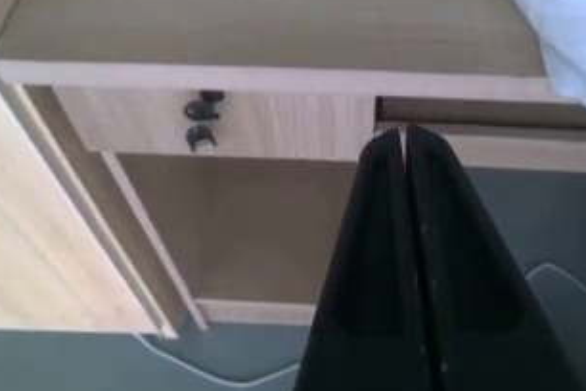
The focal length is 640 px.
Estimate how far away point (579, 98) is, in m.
0.502
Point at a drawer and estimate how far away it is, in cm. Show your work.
Position in the image: (131, 119)
Opposite edges: (70, 119), (373, 129)
Size in the image = √((373 - 70)² + (129 - 119)²) = 303 px
Physical size ≈ 29.1 cm
Distance from the camera = focal length · physical size / size in the image = 640 · 29.1 / 303 = 61.5 cm
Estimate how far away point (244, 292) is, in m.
1.051
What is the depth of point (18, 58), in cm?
53.7
